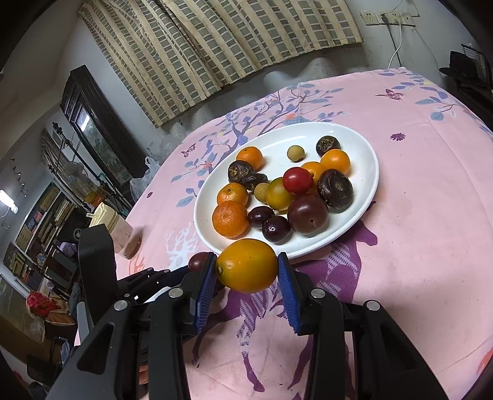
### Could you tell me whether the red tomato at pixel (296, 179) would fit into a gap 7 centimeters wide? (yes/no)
Yes.

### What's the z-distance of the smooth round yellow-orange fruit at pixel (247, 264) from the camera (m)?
0.108 meters.

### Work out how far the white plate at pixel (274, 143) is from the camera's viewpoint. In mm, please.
325 millimeters.

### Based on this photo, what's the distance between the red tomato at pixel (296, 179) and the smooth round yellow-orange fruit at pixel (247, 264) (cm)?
10.5 centimeters.

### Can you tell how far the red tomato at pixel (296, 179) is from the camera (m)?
0.178 meters.

